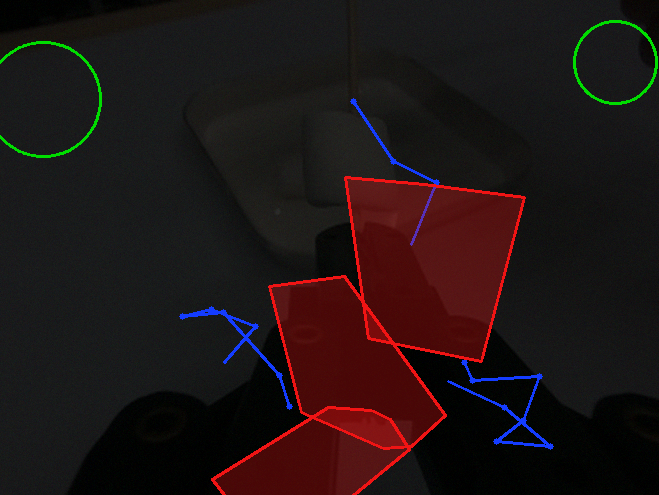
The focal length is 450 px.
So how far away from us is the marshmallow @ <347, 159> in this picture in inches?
5 inches
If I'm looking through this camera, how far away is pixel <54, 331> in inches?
7 inches
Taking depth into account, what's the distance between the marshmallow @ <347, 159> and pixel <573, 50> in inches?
12 inches
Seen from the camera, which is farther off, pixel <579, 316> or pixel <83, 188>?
Pixel <83, 188>
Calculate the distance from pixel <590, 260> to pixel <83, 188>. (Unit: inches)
10 inches
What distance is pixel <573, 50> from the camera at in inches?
14 inches
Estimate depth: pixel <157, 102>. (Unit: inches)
11 inches
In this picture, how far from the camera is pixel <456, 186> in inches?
9 inches
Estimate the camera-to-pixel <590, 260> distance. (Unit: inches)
8 inches
